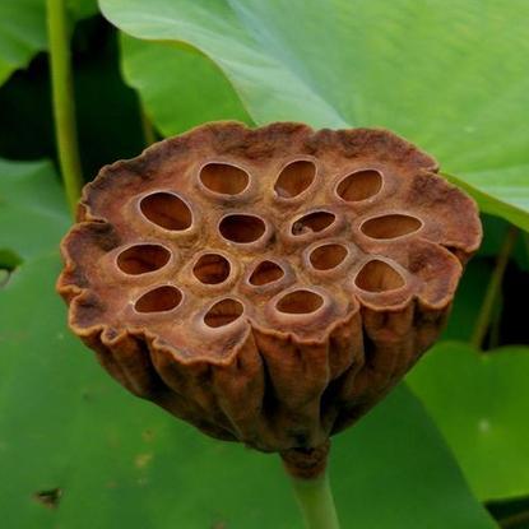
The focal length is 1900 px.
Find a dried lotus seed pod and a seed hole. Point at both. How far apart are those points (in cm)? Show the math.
Dried lotus seed pod: at (268, 275), depth: about 45.6 cm
Seed hole: at (390, 226), depth: about 46.8 cm
Offset in the image plane: about 3.2 cm
Depth offset = 46.8 - 45.6 = 1.2 cm
Total distance = sqrt(offset in the image plane^2 + depth offset^2) = sqrt(3.2^2 + 1.2^2) = 3.4 cm
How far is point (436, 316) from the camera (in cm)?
45.0
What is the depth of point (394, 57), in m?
0.637
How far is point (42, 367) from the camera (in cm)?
60.7
